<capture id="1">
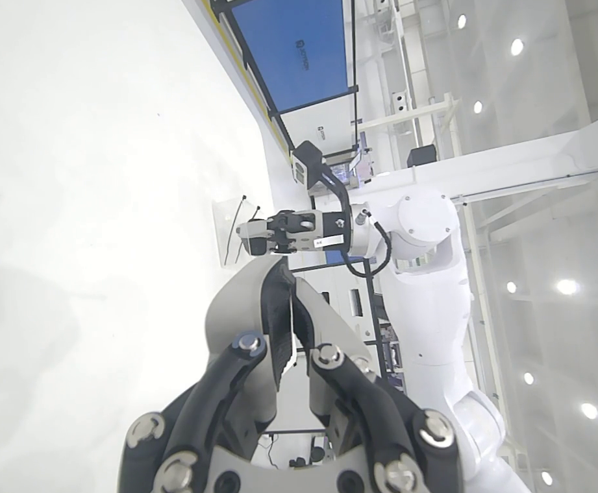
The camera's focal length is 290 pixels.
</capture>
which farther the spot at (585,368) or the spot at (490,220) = spot at (490,220)
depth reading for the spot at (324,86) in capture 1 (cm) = 230
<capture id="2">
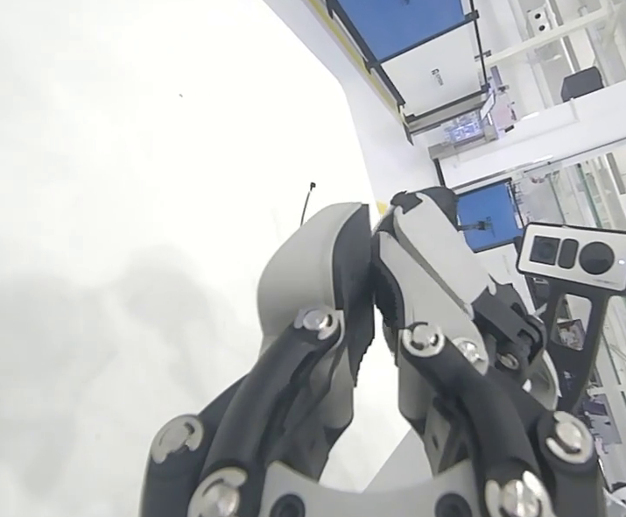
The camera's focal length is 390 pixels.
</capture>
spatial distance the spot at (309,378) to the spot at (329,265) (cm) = 3
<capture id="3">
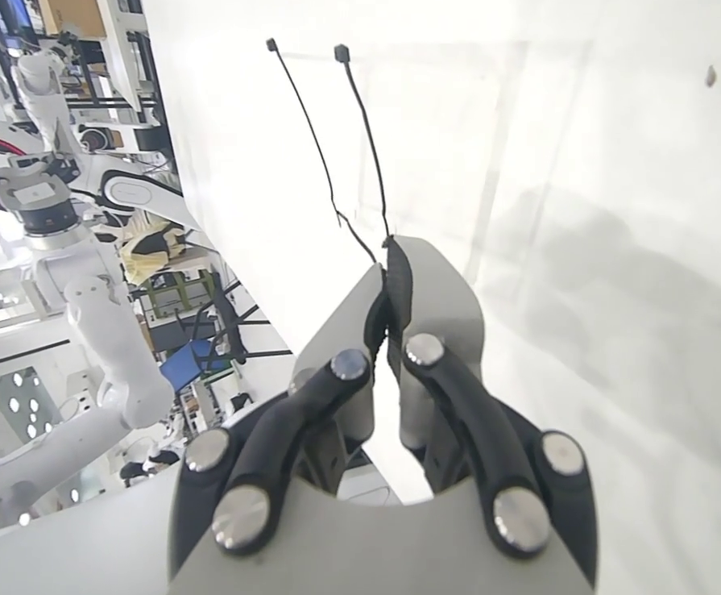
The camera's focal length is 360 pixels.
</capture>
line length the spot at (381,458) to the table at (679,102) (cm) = 28
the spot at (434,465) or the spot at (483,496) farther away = spot at (434,465)
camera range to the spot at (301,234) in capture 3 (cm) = 31
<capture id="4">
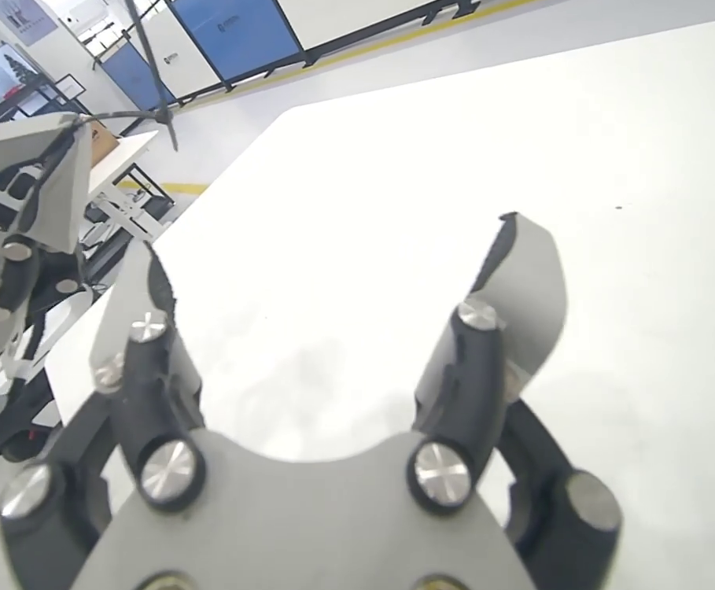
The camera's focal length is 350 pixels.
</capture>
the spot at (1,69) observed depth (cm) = 268
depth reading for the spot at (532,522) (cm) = 8
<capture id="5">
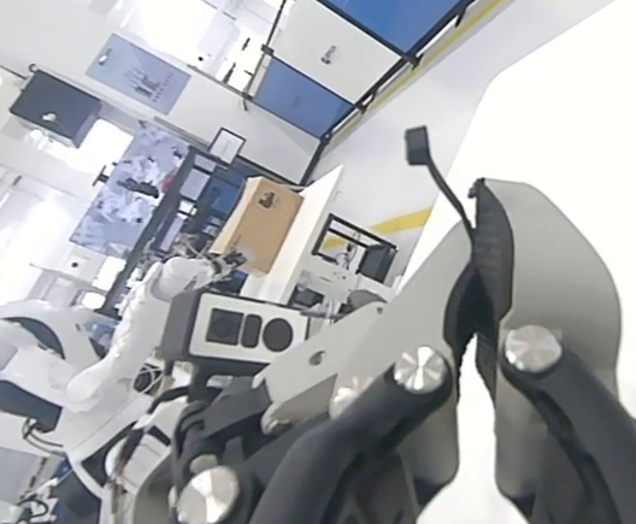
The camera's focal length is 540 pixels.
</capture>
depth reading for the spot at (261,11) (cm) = 541
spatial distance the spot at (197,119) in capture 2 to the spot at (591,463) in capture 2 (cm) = 33
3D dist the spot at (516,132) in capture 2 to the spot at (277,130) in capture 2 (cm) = 305
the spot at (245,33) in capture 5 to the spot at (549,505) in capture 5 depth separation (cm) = 537
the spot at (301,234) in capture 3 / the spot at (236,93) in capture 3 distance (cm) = 16
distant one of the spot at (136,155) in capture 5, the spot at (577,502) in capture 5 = spot at (136,155) in capture 5
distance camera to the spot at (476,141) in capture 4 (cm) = 33
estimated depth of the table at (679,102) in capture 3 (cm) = 7
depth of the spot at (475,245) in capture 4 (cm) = 27
